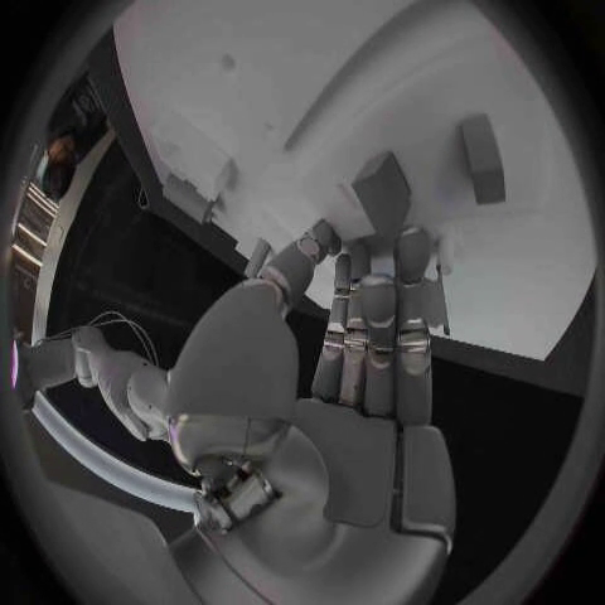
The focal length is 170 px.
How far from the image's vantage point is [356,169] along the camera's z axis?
6.9 centimetres

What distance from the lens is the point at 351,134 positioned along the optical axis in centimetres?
6.2

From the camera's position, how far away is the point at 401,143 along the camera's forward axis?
0.157 ft

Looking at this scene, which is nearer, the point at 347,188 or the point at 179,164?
the point at 347,188

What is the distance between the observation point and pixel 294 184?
10.5 centimetres

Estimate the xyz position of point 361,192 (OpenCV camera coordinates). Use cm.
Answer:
(2.1, -3.3, 5.5)

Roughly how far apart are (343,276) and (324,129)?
0.247 ft

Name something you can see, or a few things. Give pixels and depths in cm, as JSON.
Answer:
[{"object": "grey block", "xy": [382, 189], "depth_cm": 5.2}]

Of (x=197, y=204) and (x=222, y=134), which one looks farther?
(x=197, y=204)

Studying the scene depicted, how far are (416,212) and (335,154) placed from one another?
46 mm

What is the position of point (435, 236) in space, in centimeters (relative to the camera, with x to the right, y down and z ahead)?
(7.3, -3.0, 7.5)

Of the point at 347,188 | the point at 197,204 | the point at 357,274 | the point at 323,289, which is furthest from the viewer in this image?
the point at 323,289

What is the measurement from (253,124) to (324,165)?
0.145ft

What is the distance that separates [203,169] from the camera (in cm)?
10.1

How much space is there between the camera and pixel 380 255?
12.1cm

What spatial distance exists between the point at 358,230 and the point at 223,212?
18.3cm

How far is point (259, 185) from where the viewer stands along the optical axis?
12.3 cm

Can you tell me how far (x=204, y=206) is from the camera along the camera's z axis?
157 millimetres
